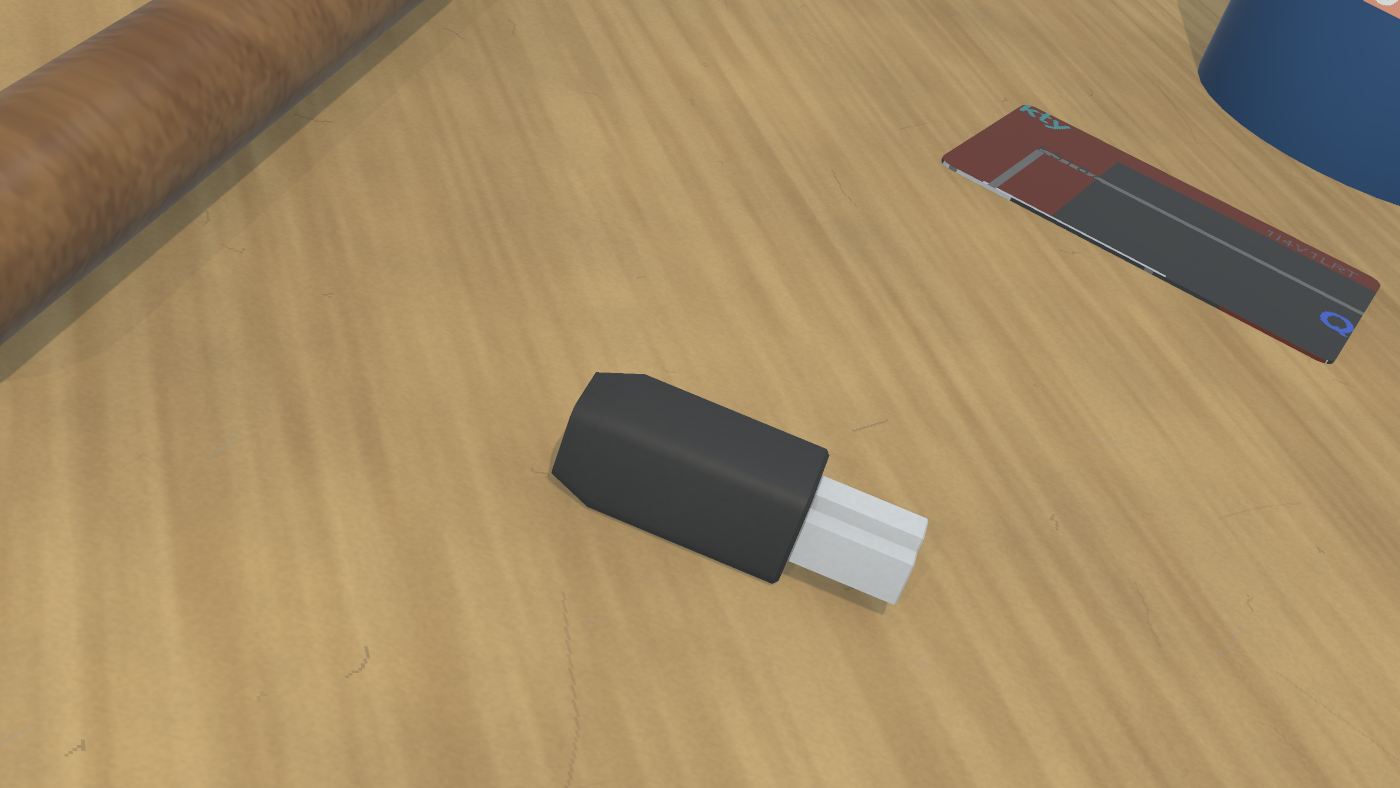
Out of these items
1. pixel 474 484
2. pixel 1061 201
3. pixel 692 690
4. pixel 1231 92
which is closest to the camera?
pixel 692 690

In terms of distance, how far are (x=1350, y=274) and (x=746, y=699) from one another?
0.746ft

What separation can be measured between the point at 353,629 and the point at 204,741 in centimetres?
2.5

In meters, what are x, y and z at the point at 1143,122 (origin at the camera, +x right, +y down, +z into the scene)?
(0.103, -0.063, 0.443)

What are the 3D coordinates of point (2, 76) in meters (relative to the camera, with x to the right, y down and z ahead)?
(-0.108, -0.049, 0.294)

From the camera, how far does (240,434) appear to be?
238mm

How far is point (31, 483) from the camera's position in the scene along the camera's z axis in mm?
218

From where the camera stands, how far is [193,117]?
0.259 meters

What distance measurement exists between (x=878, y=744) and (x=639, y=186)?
135mm

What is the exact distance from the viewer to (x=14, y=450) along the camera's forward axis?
8.73 inches

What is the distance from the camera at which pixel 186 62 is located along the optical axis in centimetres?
26.2

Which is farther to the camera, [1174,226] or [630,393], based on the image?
[1174,226]

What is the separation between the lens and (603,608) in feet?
0.760

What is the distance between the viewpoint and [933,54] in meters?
0.437

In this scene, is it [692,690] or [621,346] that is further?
[621,346]

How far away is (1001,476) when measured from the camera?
0.288m

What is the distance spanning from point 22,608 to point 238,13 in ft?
0.361
